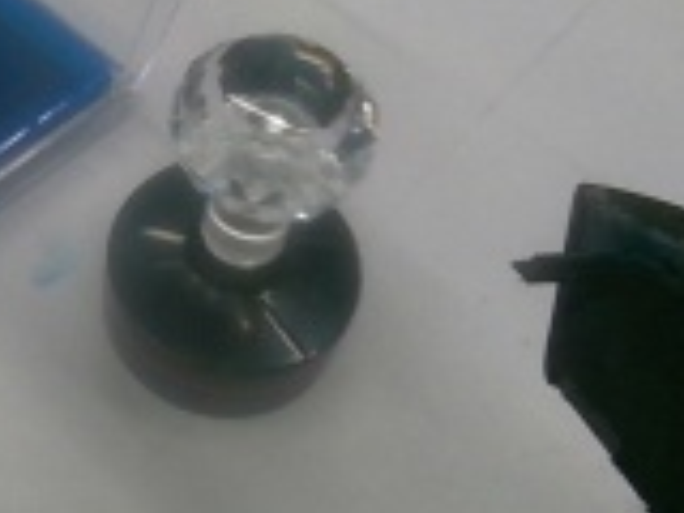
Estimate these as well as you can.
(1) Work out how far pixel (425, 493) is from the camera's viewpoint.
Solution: That's 19.9cm.
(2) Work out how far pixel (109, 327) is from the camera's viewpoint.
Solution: That's 19.5cm.
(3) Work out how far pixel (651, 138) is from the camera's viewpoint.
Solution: That's 26.9cm.
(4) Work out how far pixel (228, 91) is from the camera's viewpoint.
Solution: That's 14.9cm.
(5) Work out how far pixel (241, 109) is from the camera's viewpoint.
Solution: That's 14.8cm.
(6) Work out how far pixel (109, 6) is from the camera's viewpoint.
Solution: That's 24.8cm.
